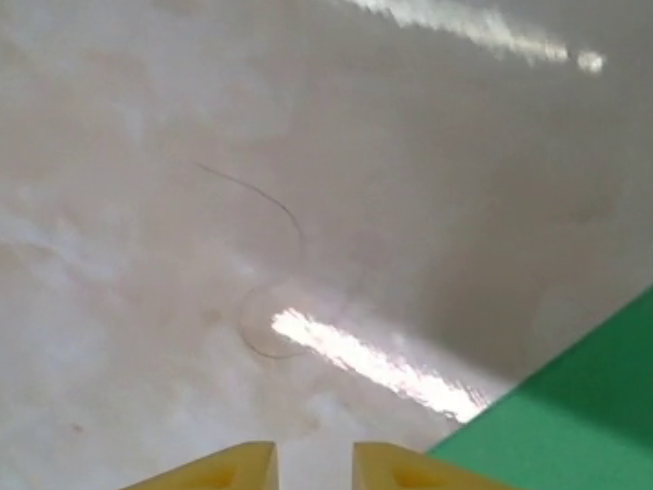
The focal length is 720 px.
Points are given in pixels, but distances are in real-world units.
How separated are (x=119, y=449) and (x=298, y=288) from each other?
59 mm

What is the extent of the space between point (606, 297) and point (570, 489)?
3.1 centimetres

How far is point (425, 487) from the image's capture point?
0.080 m

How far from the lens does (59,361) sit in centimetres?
15.0

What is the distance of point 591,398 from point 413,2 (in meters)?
0.062

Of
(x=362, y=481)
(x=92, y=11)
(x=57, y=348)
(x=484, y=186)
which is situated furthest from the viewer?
(x=57, y=348)

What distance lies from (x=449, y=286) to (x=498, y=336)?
10mm

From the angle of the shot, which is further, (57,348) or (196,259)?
(57,348)

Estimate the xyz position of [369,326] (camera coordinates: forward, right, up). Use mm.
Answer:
(117, 7, -13)

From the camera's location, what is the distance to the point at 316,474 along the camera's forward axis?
5.11 inches

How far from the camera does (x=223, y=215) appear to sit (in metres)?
0.123

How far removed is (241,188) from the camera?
0.120m

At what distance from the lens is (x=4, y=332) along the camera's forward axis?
15.5cm

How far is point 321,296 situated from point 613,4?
6.1 cm

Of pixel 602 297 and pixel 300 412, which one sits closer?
pixel 602 297

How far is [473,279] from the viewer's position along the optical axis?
107mm

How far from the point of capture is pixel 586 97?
0.308 ft

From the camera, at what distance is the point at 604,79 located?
92 millimetres

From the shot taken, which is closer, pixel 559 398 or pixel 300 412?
pixel 559 398

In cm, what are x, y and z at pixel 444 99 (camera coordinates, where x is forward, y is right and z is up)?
(10.2, 1.7, 2.1)

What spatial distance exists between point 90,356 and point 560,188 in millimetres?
98

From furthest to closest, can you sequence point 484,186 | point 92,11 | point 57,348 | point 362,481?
point 57,348
point 92,11
point 484,186
point 362,481

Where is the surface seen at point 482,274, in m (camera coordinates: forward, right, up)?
(0.107, 0.023, -0.004)
